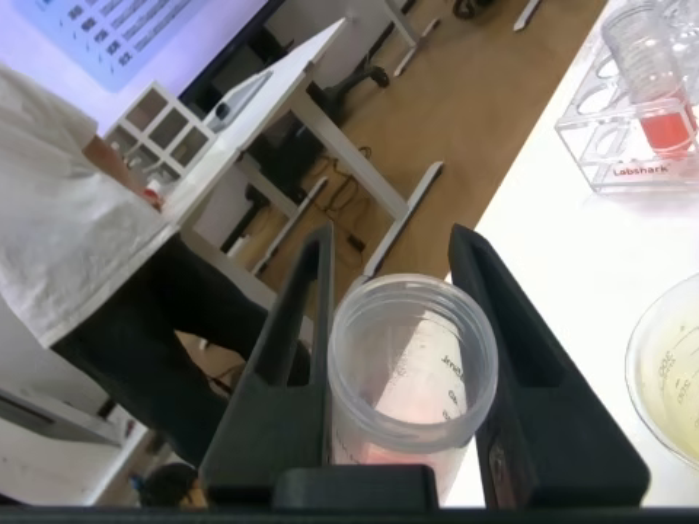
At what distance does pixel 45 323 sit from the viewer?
88.5cm

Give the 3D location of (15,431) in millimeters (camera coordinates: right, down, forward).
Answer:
(-1077, 547, 1511)

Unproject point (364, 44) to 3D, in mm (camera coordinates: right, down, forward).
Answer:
(121, -1714, 3684)

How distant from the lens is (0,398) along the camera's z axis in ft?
4.94

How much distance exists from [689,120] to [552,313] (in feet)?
0.49

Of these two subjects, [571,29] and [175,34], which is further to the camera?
[175,34]

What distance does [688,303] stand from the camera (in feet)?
0.56

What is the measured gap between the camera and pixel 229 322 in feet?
3.86

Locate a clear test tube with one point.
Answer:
(412, 364)

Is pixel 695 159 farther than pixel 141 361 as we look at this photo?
No

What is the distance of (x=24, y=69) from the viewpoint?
2226mm

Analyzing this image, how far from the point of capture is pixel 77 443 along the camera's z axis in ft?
5.31

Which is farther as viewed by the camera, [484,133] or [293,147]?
[293,147]

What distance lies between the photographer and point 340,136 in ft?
5.59

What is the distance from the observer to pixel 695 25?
35.0 centimetres

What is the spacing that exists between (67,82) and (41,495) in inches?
73.87

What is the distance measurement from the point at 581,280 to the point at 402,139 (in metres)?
2.21

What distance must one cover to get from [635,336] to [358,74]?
3141 millimetres
